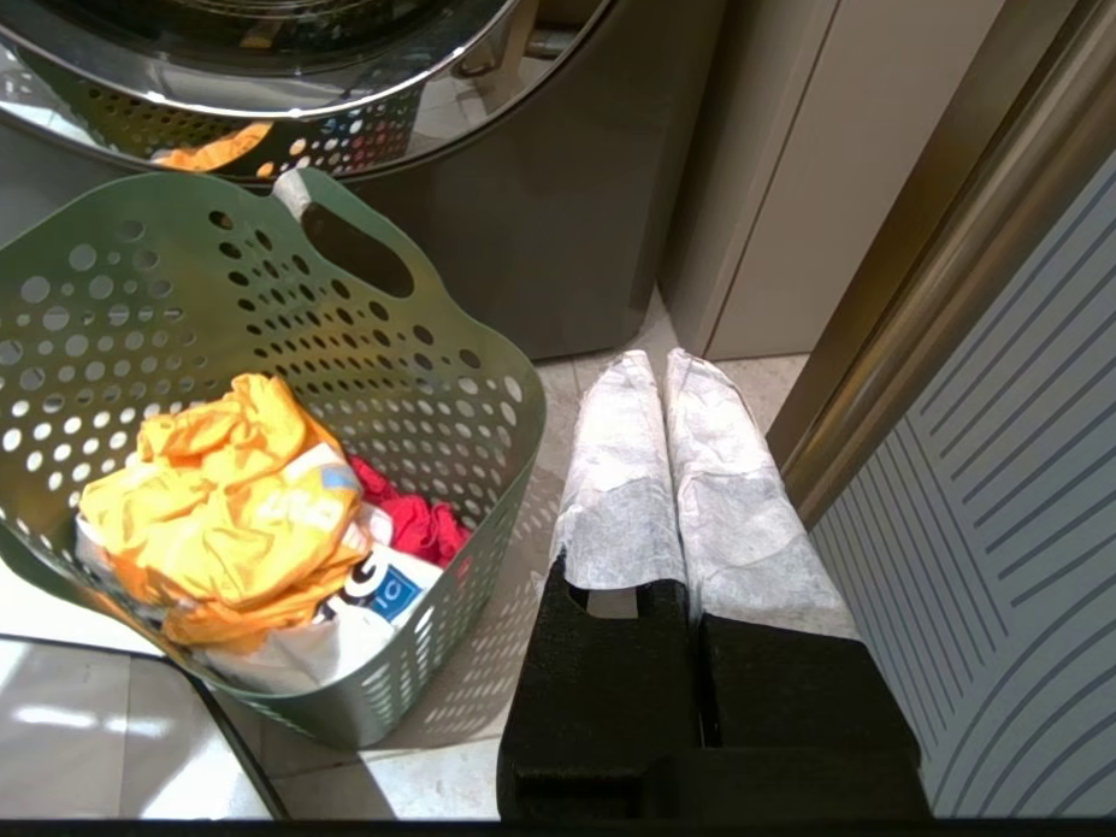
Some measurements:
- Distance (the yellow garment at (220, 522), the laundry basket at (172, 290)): 7.7 inches
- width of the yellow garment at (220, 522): 7.9 inches
